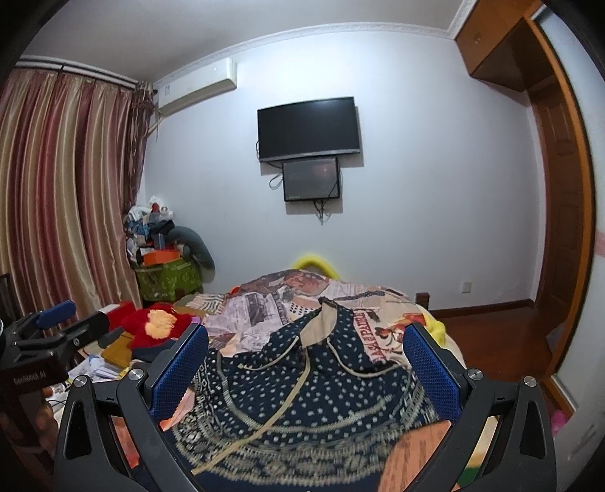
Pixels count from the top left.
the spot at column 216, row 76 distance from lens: 1.41 m
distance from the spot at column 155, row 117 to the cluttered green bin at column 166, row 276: 1.70 m
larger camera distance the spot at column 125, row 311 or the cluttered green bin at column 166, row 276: the cluttered green bin at column 166, row 276
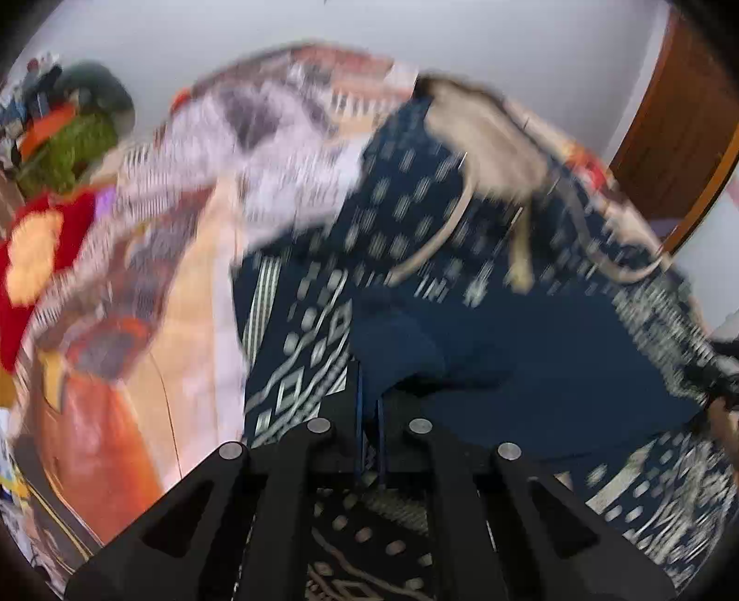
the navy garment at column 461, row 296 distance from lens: 0.19 m
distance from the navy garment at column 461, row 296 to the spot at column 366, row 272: 0.07 m
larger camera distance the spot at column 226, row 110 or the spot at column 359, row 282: the spot at column 226, row 110
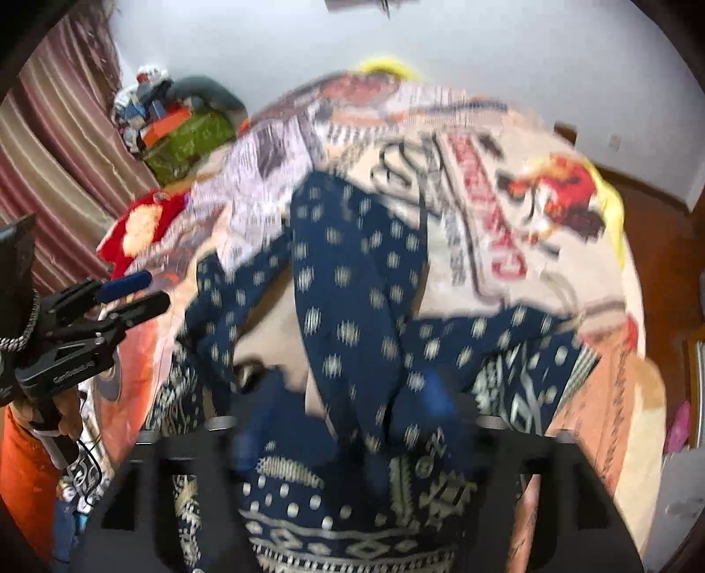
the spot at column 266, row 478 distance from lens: 0.18 m
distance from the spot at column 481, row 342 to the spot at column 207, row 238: 0.43 m
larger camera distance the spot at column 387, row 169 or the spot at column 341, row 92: the spot at column 341, row 92
